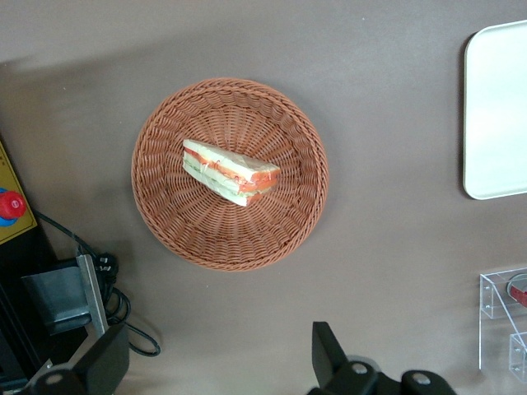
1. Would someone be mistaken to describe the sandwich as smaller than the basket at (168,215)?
no
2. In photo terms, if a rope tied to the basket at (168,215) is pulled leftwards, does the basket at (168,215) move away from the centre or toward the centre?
away from the centre
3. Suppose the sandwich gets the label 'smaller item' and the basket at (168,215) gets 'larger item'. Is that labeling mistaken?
no
